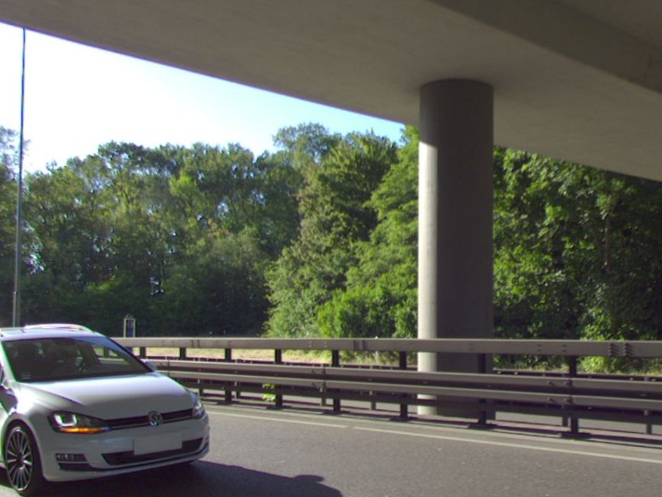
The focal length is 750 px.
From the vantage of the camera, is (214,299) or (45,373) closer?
(45,373)

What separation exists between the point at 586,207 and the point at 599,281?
8.72 ft

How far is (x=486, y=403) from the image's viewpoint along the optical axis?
9.88 m

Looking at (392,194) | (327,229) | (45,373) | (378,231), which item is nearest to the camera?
(45,373)

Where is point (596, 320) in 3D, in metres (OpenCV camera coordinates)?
(9.84, 2.58, 27.29)

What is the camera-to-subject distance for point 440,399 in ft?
37.0

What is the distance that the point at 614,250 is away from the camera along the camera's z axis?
27.8 meters

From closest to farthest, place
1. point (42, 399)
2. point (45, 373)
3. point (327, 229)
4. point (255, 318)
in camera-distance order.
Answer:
point (42, 399) → point (45, 373) → point (327, 229) → point (255, 318)

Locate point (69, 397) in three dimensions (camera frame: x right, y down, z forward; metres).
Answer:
(-2.96, 1.65, 8.54)

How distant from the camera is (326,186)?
53.2 meters

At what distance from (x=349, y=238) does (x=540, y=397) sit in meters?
42.0

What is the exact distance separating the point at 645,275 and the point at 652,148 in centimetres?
1114

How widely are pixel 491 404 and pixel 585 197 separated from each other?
57.7 ft

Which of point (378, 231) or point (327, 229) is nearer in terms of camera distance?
point (378, 231)

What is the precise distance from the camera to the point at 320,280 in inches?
1956

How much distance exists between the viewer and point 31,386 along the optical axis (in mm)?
8393

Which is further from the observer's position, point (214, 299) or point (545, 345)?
point (214, 299)

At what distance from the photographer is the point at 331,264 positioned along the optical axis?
5174cm

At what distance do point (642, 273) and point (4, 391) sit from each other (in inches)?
919

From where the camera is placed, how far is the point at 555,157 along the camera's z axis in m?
17.0

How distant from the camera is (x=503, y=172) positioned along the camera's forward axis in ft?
92.7

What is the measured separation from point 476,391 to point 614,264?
18.3m

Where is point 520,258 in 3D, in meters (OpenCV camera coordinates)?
(9.56, 0.51, 37.49)
